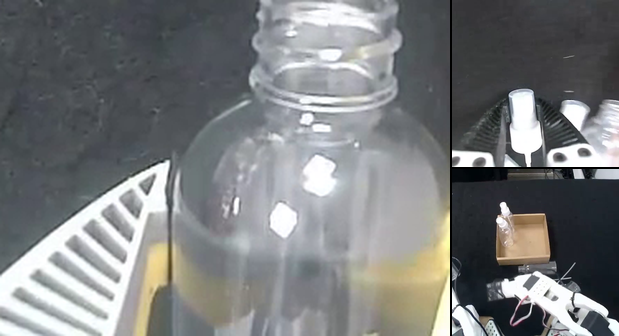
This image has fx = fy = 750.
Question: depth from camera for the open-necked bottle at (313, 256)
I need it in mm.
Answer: Its depth is about 107mm.

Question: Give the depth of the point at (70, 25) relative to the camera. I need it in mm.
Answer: I'd say 211mm.

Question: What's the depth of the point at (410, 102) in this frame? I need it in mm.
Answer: Close to 205mm.

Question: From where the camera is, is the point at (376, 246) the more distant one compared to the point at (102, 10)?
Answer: No

